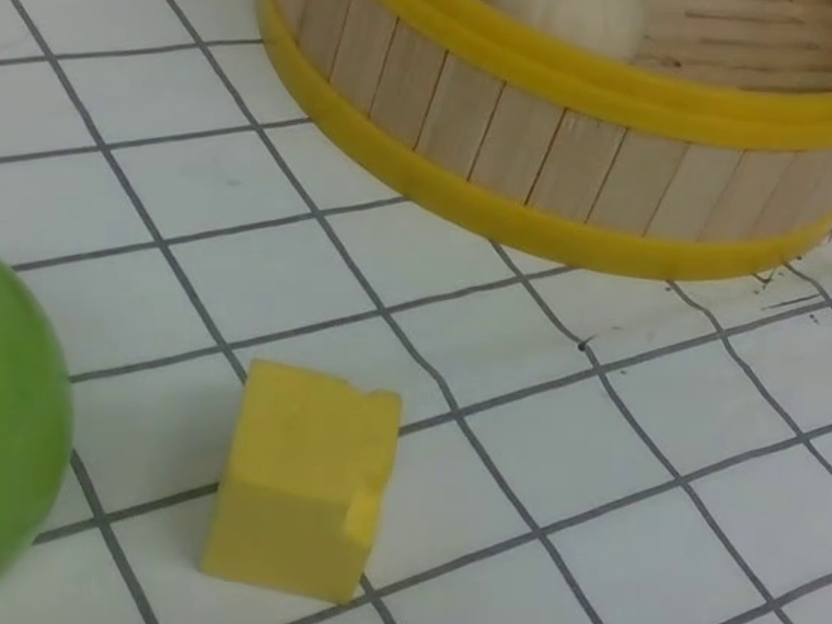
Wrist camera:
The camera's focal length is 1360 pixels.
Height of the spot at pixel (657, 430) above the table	0.0 cm
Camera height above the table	25.6 cm
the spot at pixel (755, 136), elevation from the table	5.8 cm
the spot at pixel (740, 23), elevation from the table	3.4 cm
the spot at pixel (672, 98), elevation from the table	6.4 cm
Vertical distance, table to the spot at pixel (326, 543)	2.1 cm
